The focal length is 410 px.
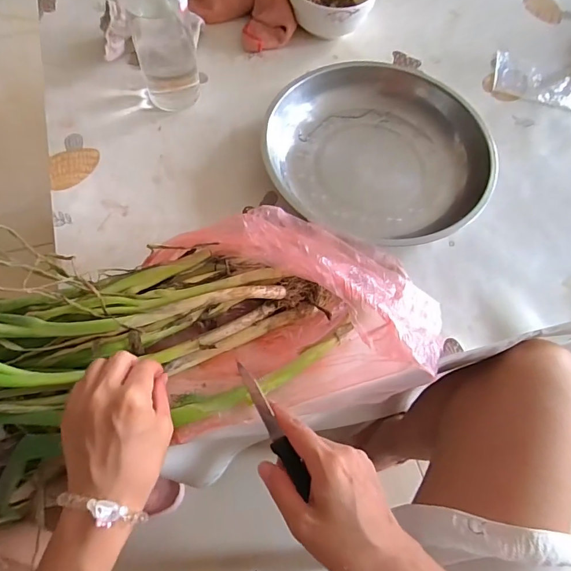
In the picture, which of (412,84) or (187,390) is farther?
(412,84)

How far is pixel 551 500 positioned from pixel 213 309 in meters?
0.397

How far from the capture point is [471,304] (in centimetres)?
45.0

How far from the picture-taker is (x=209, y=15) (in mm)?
609

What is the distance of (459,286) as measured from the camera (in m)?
0.461

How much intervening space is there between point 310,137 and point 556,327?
0.359 m

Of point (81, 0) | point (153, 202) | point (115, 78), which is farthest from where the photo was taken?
point (81, 0)

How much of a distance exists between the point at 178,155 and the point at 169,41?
12.8 centimetres

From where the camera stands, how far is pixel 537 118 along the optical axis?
0.570 m

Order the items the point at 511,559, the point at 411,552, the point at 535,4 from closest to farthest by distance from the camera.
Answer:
the point at 411,552 → the point at 511,559 → the point at 535,4

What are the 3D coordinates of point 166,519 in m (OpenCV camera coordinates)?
(-0.227, 0.444, 0.798)

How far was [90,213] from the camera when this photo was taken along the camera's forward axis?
0.467 metres

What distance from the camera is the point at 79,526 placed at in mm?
275

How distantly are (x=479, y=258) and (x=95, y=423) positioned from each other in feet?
1.400

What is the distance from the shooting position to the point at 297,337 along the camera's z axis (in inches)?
15.73

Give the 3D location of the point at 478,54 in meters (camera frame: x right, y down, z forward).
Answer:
(0.294, -0.353, 0.623)

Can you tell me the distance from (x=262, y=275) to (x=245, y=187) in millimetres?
154

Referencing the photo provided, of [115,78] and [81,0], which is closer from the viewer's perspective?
[115,78]

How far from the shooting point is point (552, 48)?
2.090ft

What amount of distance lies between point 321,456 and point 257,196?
29.9 cm

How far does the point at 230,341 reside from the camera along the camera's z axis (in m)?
0.400

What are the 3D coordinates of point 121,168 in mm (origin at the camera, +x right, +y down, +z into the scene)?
(-200, -143, 493)

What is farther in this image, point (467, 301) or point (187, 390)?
point (467, 301)
